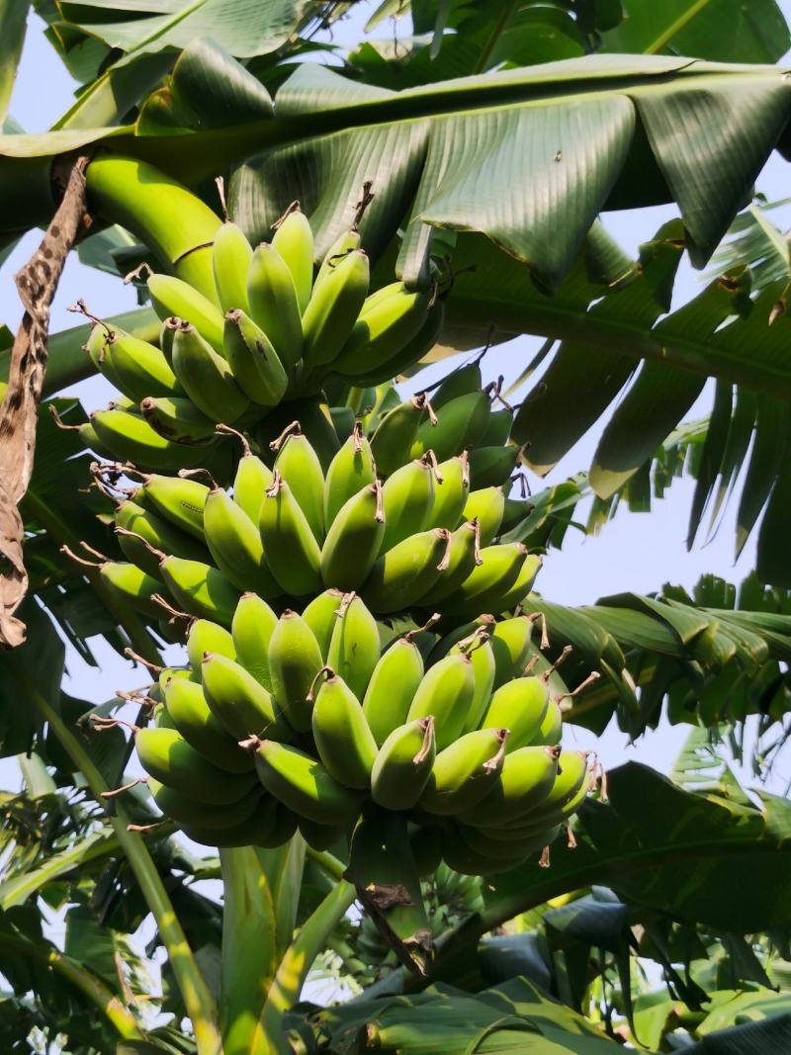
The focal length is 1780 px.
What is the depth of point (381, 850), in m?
1.373
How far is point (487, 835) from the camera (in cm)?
146.1
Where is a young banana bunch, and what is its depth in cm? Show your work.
Position in the image: (364, 748)
Opposite edges: (161, 710), (587, 790)
Size in the image = sqrt((587 - 161)^2 + (790 - 710)^2) = 433 px
True size ≈ 34.0 cm
Depth = focal length * true size / size in the image = 1780 * 34.0 / 433 = 139.8 cm
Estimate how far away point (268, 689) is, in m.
1.427
